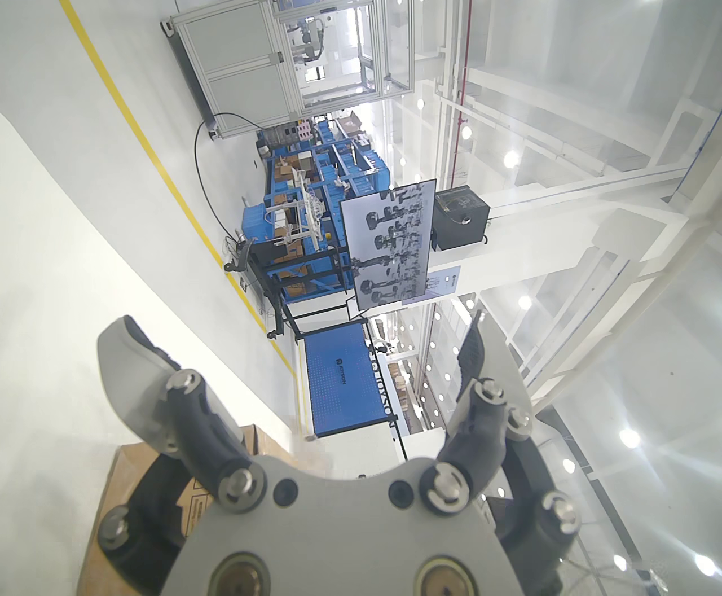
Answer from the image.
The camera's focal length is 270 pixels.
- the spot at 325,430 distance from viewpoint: 3.22 metres.
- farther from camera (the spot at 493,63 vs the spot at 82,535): The spot at 493,63.
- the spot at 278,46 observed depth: 2.16 metres.
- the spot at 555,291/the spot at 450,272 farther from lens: The spot at 555,291.
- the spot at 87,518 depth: 0.22 metres.
